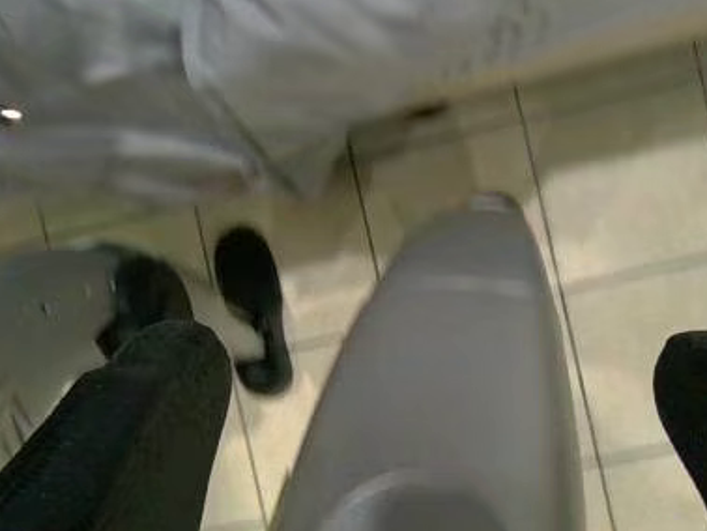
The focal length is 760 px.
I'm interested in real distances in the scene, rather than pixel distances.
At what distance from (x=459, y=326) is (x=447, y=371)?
2.5cm

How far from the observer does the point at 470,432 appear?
176mm

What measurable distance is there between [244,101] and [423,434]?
0.885ft

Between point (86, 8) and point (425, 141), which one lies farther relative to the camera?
point (425, 141)

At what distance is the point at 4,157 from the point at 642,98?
0.547 meters

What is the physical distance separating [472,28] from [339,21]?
7.0cm

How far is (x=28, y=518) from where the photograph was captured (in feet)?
0.206

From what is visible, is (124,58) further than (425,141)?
No

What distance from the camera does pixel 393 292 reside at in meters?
0.254

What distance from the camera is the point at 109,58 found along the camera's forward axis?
419 mm

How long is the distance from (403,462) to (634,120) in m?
0.625

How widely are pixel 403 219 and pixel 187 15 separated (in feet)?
1.261

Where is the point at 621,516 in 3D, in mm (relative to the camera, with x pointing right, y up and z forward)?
(264, -247, 711)

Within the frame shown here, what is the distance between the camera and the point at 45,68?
0.419m

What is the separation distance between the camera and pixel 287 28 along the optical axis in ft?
1.209

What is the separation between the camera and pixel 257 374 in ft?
2.448

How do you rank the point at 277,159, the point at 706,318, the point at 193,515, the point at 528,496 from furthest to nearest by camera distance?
the point at 706,318 > the point at 277,159 > the point at 528,496 > the point at 193,515

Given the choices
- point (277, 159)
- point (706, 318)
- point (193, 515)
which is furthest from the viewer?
point (706, 318)

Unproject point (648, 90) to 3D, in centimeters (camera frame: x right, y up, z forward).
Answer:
(28.1, 16.6, 70.5)

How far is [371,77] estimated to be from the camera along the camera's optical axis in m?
0.386

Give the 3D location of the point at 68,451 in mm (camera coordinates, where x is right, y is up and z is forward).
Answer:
(-26, -17, 70)

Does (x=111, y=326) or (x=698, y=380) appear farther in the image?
(x=111, y=326)

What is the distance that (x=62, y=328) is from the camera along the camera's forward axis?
0.395 m
